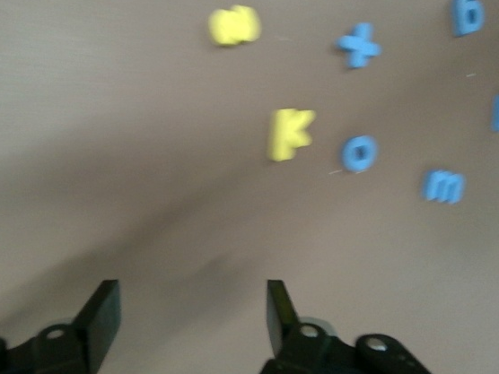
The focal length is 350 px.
Distance between end-effector fingertips and the small yellow letter at (288, 136)? 12cm
